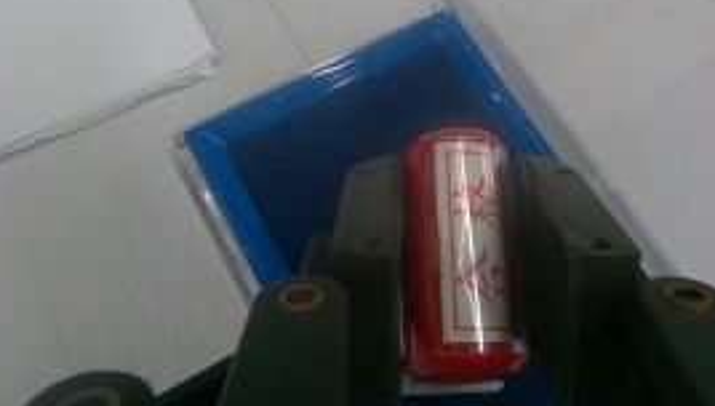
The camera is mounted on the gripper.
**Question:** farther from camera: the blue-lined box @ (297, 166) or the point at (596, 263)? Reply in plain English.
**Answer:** The blue-lined box @ (297, 166) is farther.

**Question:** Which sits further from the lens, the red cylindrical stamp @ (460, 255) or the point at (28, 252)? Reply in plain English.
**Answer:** It's the point at (28, 252).

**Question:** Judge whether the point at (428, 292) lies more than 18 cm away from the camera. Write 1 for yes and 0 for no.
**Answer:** 0

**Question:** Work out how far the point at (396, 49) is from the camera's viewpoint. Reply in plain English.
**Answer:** The point at (396, 49) sits about 16.0 cm away.

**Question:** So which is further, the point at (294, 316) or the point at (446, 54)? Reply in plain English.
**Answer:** The point at (446, 54).

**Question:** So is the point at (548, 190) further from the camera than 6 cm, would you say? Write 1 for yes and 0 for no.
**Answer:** 1

